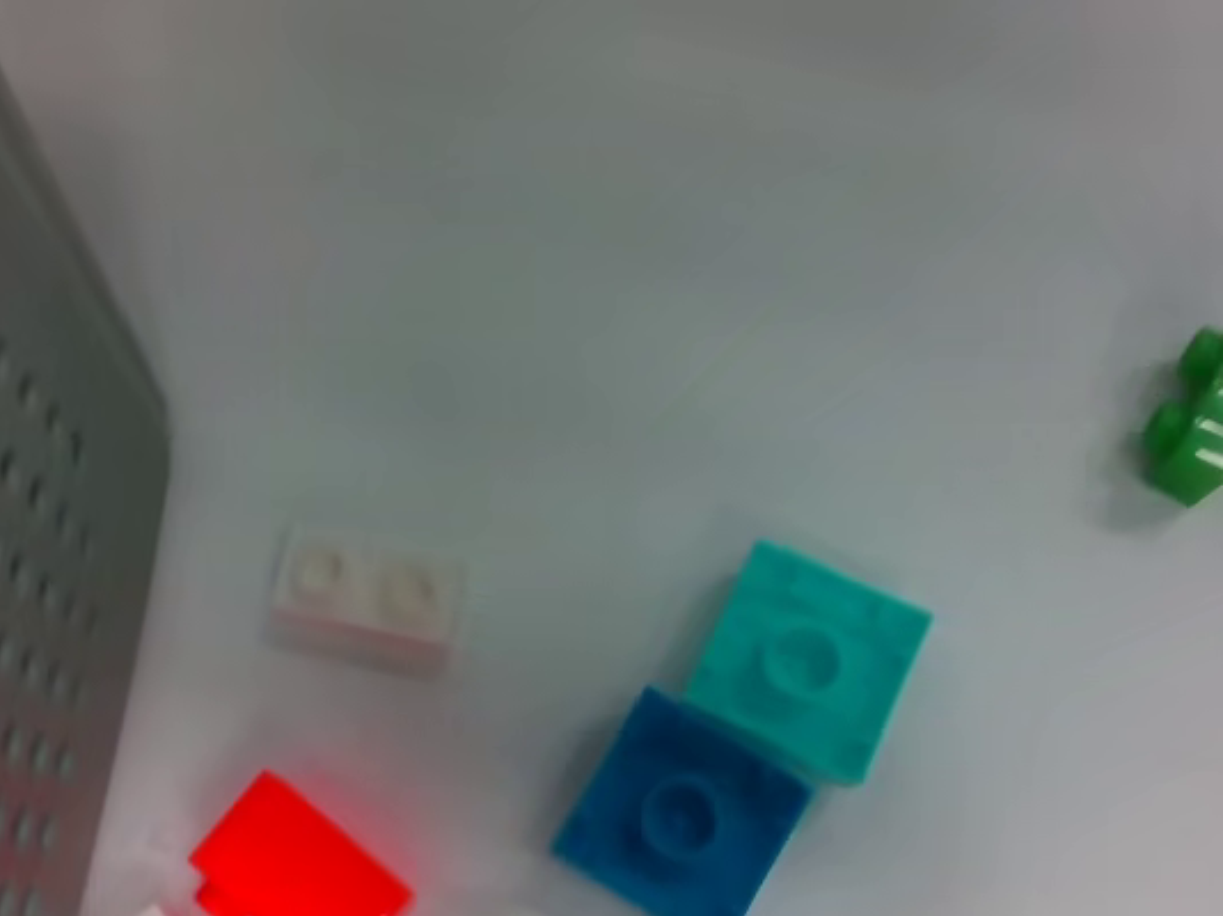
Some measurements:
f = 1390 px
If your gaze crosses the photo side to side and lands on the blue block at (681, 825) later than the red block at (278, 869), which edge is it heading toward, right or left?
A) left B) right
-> B)
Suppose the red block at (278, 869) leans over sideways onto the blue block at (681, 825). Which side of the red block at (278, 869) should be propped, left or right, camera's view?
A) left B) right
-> B)
